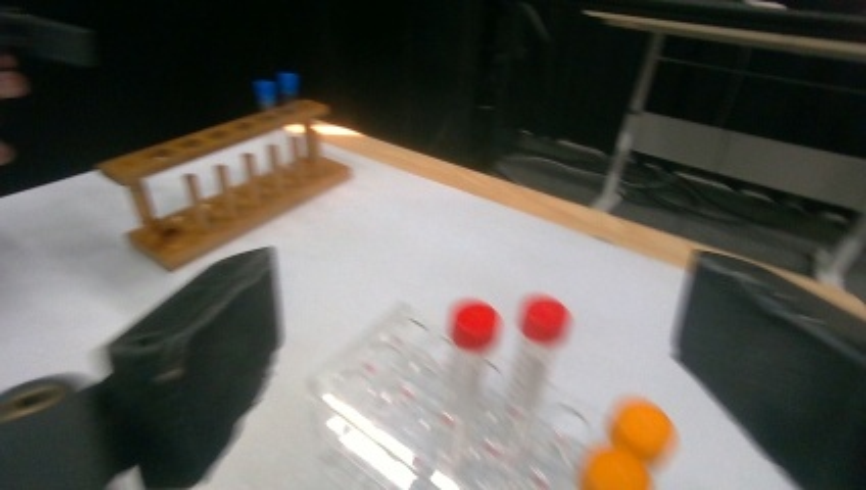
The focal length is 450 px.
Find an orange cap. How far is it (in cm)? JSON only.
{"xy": [615, 470], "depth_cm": 14.2}
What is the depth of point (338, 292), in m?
0.382
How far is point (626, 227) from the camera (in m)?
0.532
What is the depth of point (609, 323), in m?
0.368
